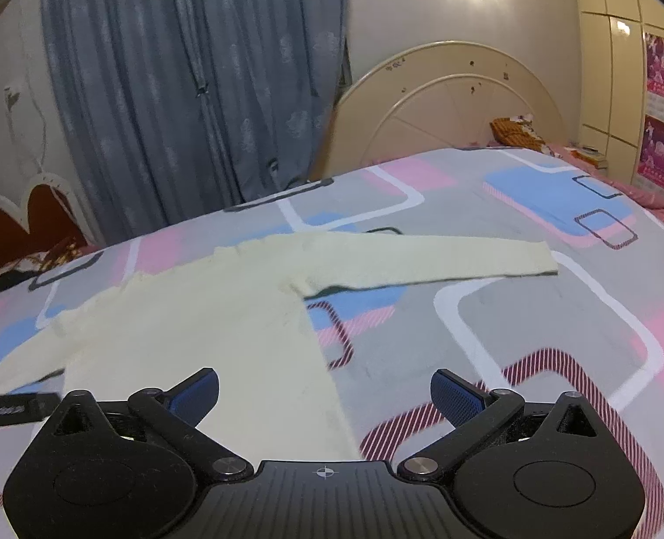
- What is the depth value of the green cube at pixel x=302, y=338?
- This image doesn't seem to have a green cube in it.
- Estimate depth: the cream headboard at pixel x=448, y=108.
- Estimated at 60.3 in.
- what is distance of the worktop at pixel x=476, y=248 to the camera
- I can't tell, because I don't see any worktop.
